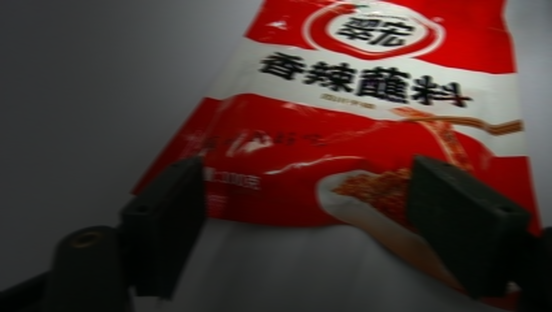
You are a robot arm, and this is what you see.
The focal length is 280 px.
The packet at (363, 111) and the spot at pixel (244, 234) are 7.9 cm apart.
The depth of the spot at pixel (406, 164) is 10.6 cm.
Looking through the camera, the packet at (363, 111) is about 13.3 cm away.
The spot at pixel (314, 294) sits 11.0 cm from the camera.
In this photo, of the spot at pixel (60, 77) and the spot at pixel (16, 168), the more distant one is the spot at pixel (60, 77).
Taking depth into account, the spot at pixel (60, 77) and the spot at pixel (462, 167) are 23.7 cm apart.
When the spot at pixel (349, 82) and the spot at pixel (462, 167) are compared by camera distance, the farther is the spot at pixel (349, 82).
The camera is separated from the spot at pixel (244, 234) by 12.4 cm.
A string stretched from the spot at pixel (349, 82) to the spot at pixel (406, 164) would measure 6.5 cm.
